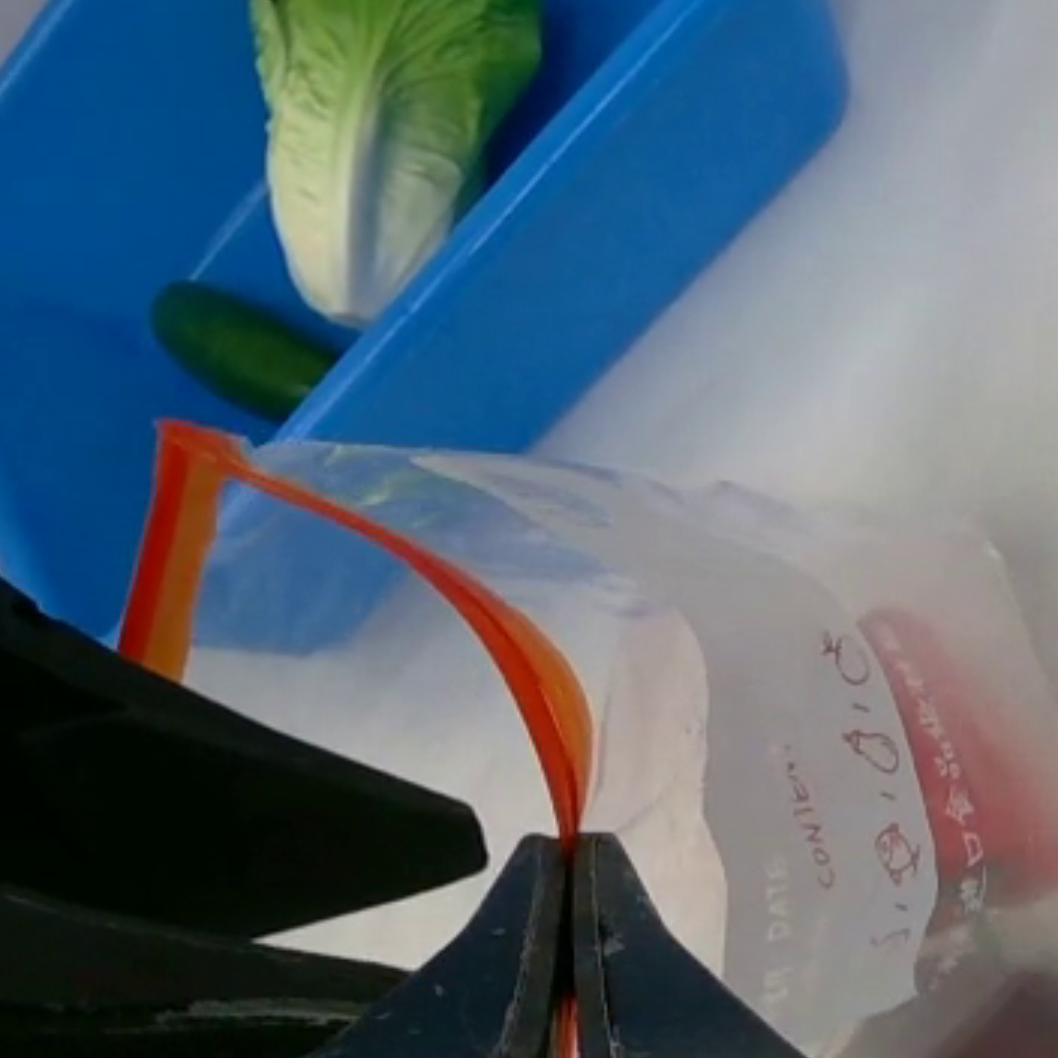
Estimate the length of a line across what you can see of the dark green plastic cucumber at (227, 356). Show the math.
Real span ≈ 4.6 cm
Edges: (208, 386), (259, 308)
Apparent span = √((259 − 208)² + (386 − 308)²) = 93 px
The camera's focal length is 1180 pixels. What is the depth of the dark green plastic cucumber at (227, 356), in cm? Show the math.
Distance = focal length × real span / apparent span = 1180 × 4.6 / 93 = 58.4 cm
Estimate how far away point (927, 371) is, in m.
0.416
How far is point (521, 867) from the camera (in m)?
0.127
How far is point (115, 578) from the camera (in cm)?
48.1
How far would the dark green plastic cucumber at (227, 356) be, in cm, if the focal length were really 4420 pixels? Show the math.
Distance = focal length × real span / apparent span = 4420 × 4.6 / 93 = 218.6 cm
